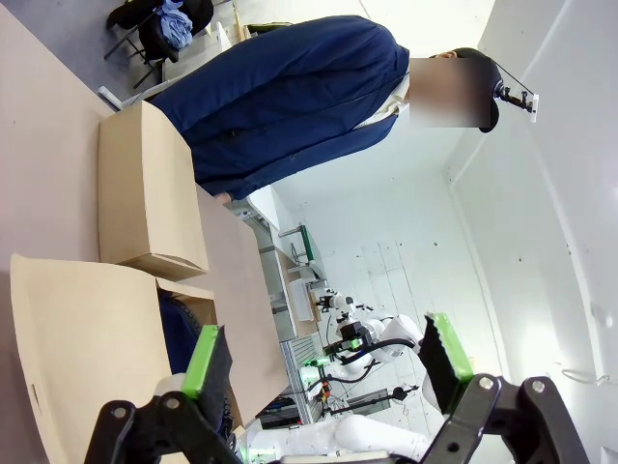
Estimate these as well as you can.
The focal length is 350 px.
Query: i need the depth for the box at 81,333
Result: 9.9 inches.
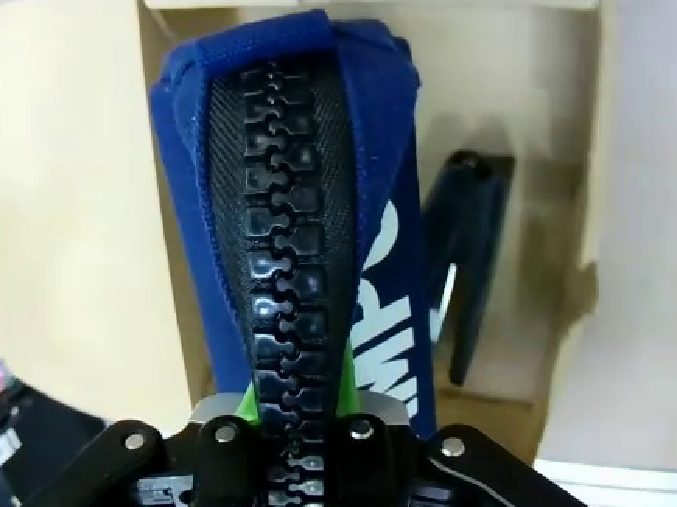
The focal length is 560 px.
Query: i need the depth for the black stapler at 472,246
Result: 10.7 inches.
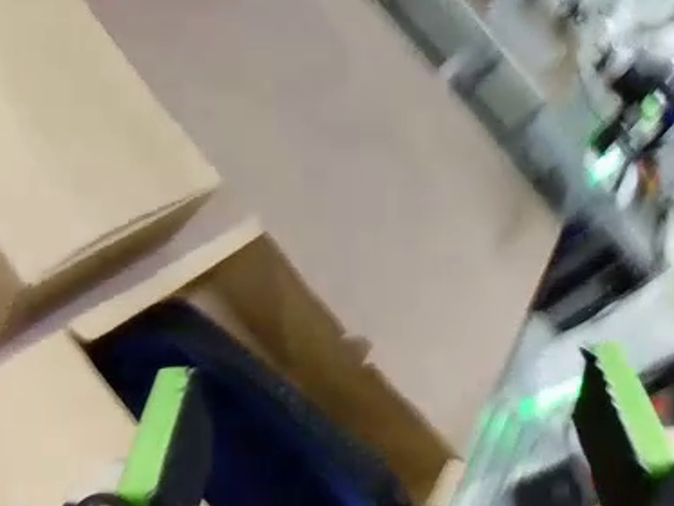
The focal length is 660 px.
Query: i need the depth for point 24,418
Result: 11.1 inches.
